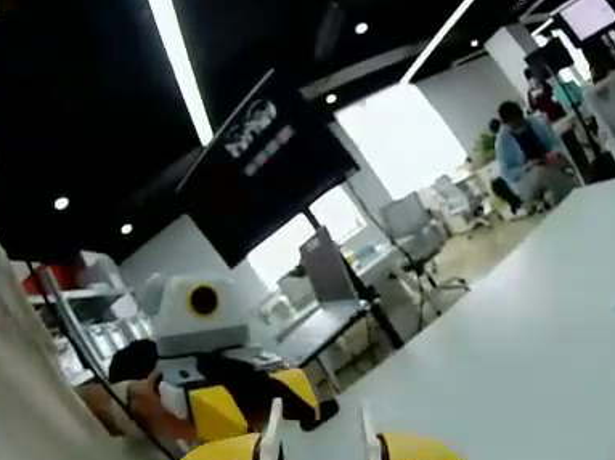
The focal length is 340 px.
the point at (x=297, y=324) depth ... 2.28 m.
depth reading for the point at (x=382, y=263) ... 2.27 m.
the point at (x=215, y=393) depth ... 0.19 m.
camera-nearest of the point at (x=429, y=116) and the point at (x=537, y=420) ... The point at (x=537, y=420).
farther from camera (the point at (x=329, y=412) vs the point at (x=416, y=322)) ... The point at (x=416, y=322).
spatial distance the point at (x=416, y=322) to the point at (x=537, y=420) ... 2.45 m.
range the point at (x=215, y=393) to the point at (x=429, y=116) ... 5.83 m.
